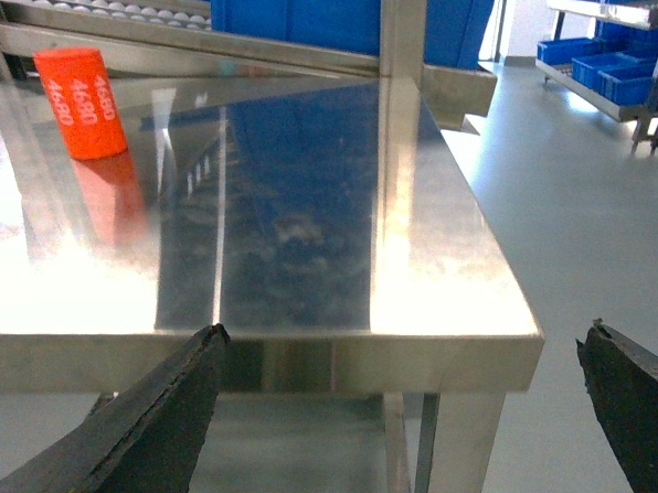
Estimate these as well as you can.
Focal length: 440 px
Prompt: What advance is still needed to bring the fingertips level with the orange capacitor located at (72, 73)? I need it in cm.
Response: 28.0cm.

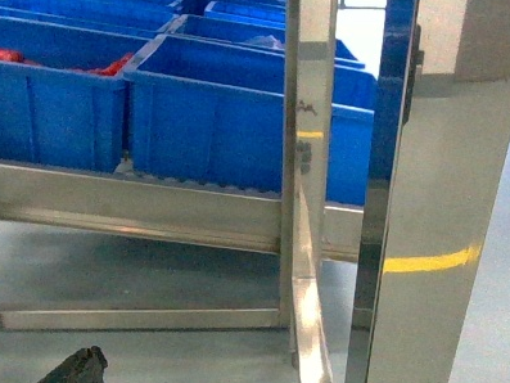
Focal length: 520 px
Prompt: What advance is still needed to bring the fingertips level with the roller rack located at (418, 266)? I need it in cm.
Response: 9.0cm.

